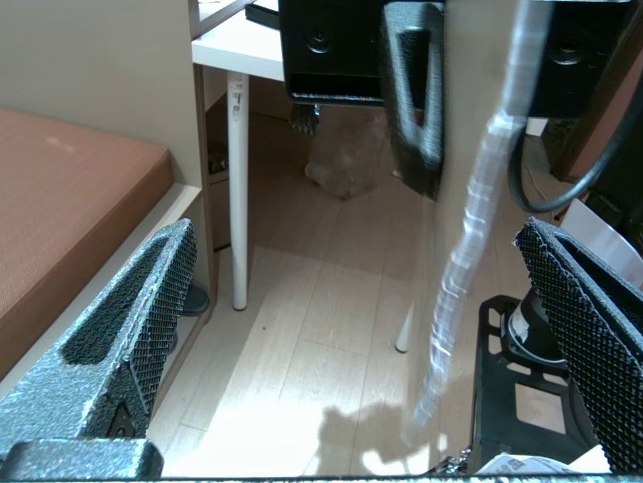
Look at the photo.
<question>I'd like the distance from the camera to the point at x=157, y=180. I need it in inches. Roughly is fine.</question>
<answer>Approximately 33 inches.</answer>
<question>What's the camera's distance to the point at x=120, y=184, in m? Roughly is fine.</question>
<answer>Maybe 0.75 meters.</answer>
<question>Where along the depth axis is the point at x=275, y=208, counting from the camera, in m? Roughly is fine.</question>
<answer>1.56 meters.</answer>
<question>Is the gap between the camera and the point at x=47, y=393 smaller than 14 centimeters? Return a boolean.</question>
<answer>True</answer>
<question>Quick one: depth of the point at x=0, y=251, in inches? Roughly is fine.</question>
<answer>Roughly 24 inches from the viewpoint.</answer>
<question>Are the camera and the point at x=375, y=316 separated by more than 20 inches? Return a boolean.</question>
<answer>True</answer>
